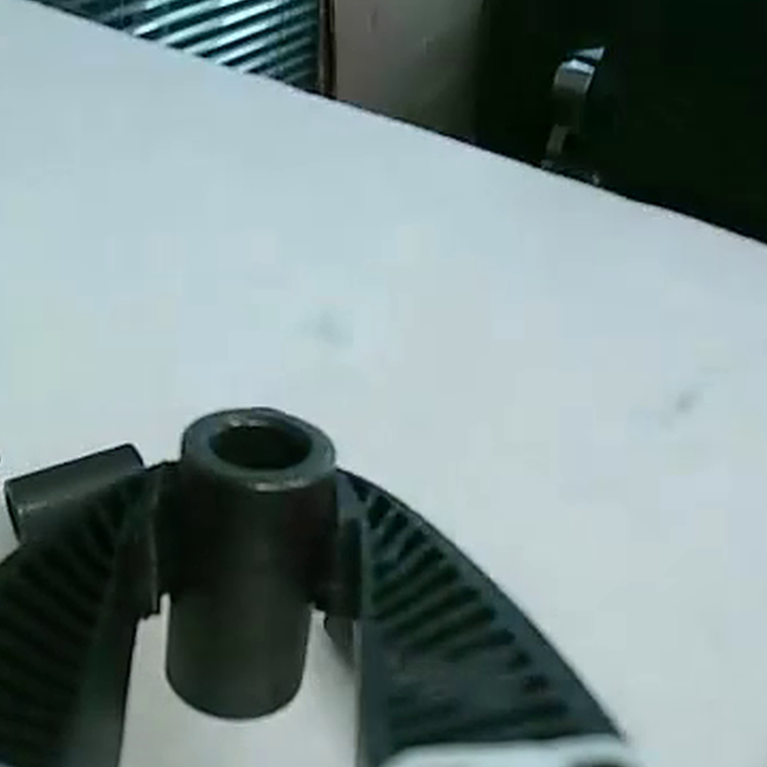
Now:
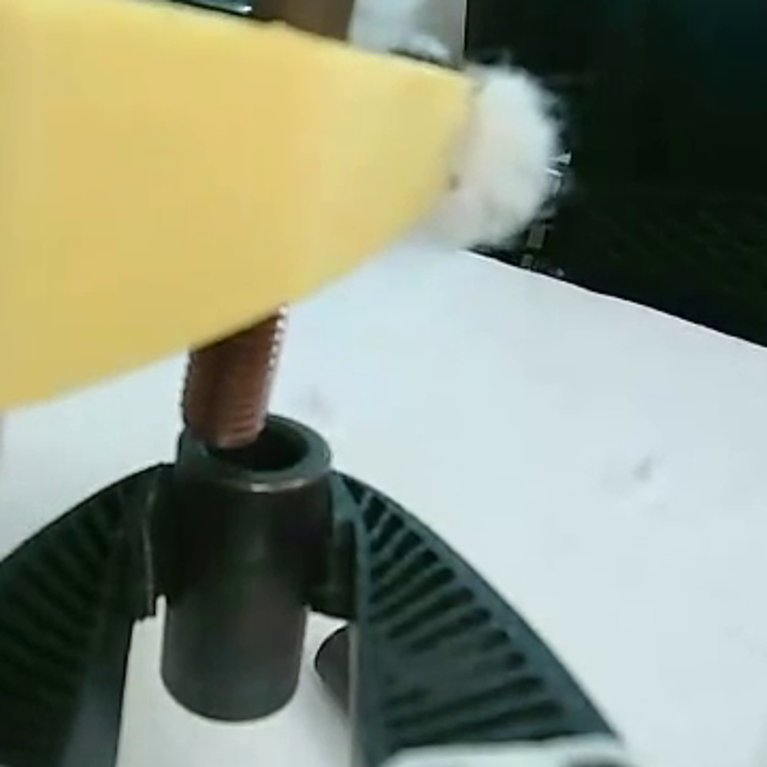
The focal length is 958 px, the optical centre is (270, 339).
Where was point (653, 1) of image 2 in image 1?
out of view
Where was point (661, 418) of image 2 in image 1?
[704, 345]
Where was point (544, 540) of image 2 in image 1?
[575, 483]
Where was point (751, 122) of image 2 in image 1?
out of view
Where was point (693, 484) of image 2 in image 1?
[738, 420]
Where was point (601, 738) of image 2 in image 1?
on the gripper
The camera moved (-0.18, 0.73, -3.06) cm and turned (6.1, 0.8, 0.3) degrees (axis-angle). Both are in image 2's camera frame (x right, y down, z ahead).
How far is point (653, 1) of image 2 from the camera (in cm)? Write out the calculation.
Match in image 1: out of view, so can't triangulate
Estimated depth: about 71.1 cm
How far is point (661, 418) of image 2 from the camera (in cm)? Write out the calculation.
Match in image 1: (704, 345)
Lens distortion: small
With the camera's turn undone = (704, 345) rotated by (-6.1, -0.8, -0.3) degrees = (691, 445)
Shift in x = 691 - 661 = 30 px
Pixels from centre = 691 - 270 = 421 px
Depth = (focal length * move right - pixels from centre * move ahead) / shift = (958 * (-0.18) - 421 * (-3.06)) / 30 = (-172.44 - (-1288.26)) / 30 = 1115.82 / 30 = 37.2 cm
